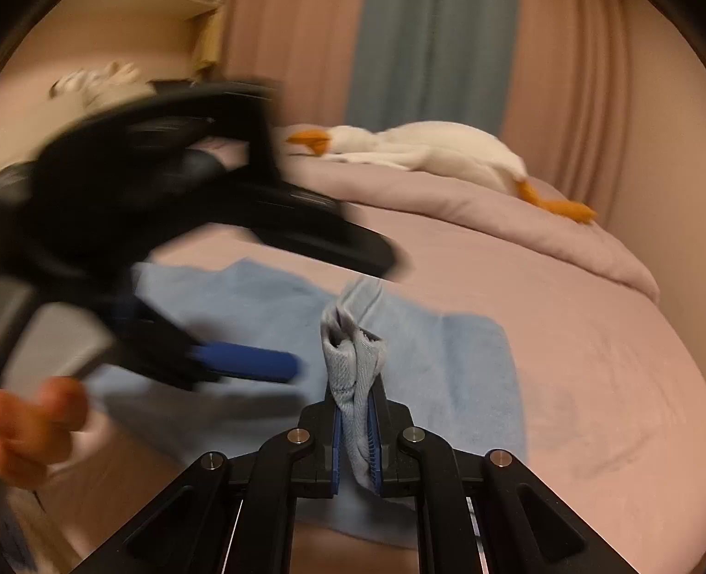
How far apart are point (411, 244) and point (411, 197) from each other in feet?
0.414

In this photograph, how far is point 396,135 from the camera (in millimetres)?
756

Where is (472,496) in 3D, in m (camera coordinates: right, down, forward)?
(0.037, 0.063, 0.064)

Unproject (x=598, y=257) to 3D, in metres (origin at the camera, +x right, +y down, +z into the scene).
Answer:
(0.508, -0.073, 0.432)

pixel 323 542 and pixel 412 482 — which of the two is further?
pixel 323 542

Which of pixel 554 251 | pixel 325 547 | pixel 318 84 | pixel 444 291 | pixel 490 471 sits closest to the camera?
pixel 490 471

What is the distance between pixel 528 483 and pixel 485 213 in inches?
20.14

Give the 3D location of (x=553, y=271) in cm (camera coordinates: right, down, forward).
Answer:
(36.1, -3.5, 42.5)

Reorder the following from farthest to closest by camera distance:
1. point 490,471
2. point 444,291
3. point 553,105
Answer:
point 553,105 → point 444,291 → point 490,471

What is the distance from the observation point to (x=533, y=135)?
0.891 meters

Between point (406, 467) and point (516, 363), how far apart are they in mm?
211

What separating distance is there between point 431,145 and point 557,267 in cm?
41.7

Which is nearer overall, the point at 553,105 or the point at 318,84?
the point at 553,105

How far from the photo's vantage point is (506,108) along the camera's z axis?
878 millimetres

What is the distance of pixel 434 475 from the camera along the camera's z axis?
6.2 centimetres

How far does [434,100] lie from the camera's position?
3.377 ft

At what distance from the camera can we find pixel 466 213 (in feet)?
1.595

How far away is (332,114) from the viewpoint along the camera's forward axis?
115.6cm

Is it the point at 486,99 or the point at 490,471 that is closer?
the point at 490,471

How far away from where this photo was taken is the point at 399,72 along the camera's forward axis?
995mm

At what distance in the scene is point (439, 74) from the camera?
95.7cm

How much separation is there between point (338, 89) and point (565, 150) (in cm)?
104.1

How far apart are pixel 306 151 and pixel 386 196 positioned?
332 mm
